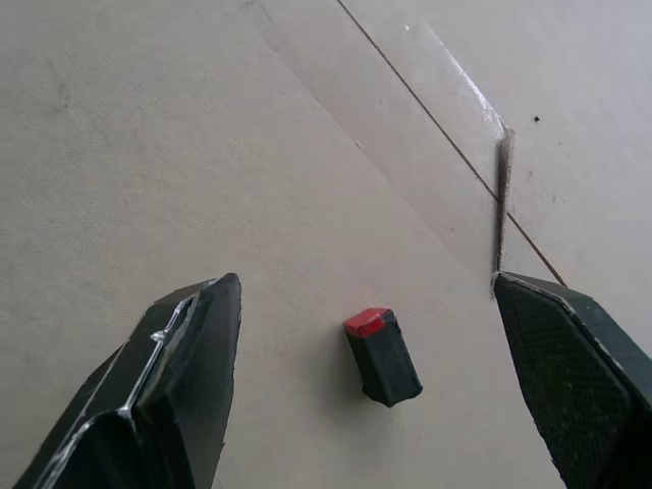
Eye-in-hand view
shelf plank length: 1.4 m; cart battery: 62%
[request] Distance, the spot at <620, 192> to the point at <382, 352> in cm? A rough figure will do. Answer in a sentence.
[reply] The actual distance between the spot at <620, 192> and the point at <382, 352> is close to 14cm.
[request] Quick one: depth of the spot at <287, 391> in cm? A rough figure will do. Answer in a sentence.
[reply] Looking through the camera, the spot at <287, 391> is about 14cm away.
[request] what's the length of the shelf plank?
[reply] the shelf plank is 1.4 m long.
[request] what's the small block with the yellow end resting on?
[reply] the block's end is actually red, not yellow, and it's resting on a pale, flat surface.
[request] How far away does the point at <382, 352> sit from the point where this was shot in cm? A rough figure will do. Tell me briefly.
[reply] The point at <382, 352> sits 14cm from the camera.
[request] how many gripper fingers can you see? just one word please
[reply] two
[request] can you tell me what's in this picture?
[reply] a small black block with a red end sits on a pale surface between two dark gripper fingers, with some clear tape over a seam nearby.
